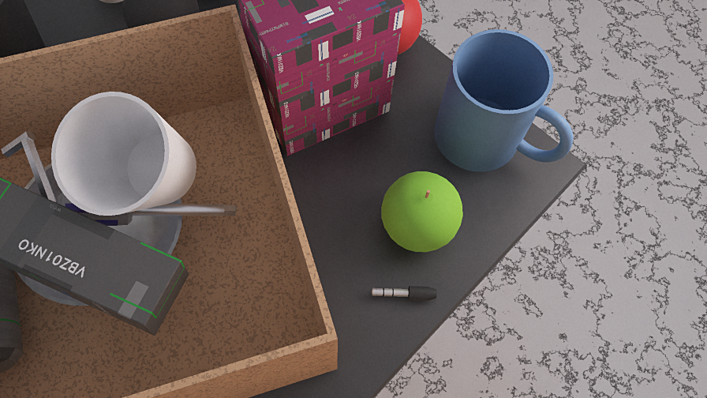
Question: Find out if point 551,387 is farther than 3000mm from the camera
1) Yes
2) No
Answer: 2

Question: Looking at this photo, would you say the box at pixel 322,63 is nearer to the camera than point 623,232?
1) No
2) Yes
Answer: 2

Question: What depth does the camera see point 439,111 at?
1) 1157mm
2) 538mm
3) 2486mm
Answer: 2

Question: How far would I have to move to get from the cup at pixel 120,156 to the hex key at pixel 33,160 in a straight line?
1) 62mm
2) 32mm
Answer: 1

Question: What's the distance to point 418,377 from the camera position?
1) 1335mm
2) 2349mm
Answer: 1

